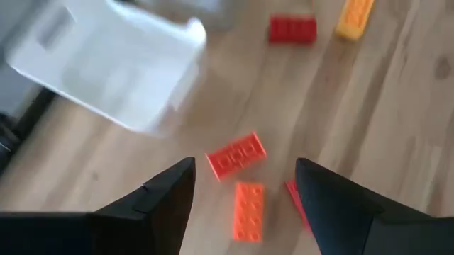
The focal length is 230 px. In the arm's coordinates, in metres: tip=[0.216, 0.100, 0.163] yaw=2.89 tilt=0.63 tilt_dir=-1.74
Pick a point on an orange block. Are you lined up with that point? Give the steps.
Orange block: pixel (248, 210)
Spot straight below the gripper: (246, 184)
Error right in the image ≈ 0.001 m
Error up in the image ≈ -0.029 m
Image right, in the arm's axes = (cos(yaw), sin(yaw)) = (cos(2.89), sin(2.89)) = (-0.969, 0.249)
Image up, in the arm's axes = (-sin(yaw), cos(yaw)) = (-0.249, -0.969)
Move = error right × image right + error up × image up = 0.001 × (-0.969, 0.249) + (-0.029) × (-0.249, -0.969) = (0.006, 0.028) m
Target = tip + move = (0.216, 0.100) + (0.006, 0.028) = (0.222, 0.128) m
Distance to move = √(0.006² + 0.028²) = 0.029 m
Lined up (within 0.02 m)? 0.029 ≥ 0.02, so no
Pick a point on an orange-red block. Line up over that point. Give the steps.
Orange-red block: pixel (235, 155)
Spot straight below the gripper: (246, 184)
Error right in the image ≈ -0.013 m
Error up in the image ≈ 0.033 m
Image right, in the arm's axes = (cos(yaw), sin(yaw)) = (cos(2.89), sin(2.89)) = (-0.969, 0.249)
Image up, in the arm's axes = (-sin(yaw), cos(yaw)) = (-0.249, -0.969)
Move = error right × image right + error up × image up = -0.013 × (-0.969, 0.249) + 0.033 × (-0.249, -0.969) = (0.004, -0.035) m
Target = tip + move = (0.216, 0.100) + (0.004, -0.035) = (0.220, 0.065) m
Distance to move = √(0.004² + (-0.035)²) = 0.035 m
Lined up before moving (within 0.02 m)? 0.035 ≥ 0.02, so no
